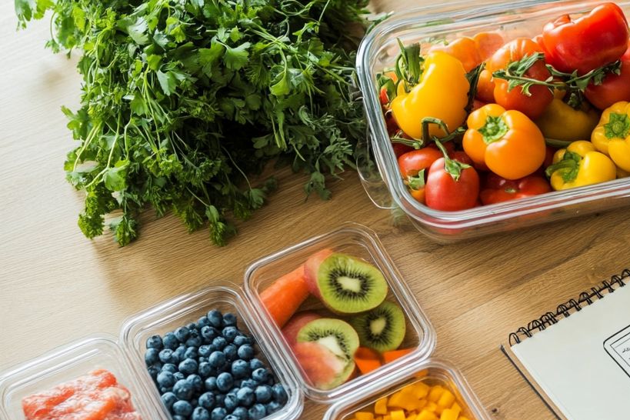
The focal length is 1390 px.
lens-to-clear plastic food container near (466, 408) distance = 0.827 m.
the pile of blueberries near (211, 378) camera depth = 0.825 m.
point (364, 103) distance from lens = 0.862 m.
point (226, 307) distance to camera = 0.865 m.
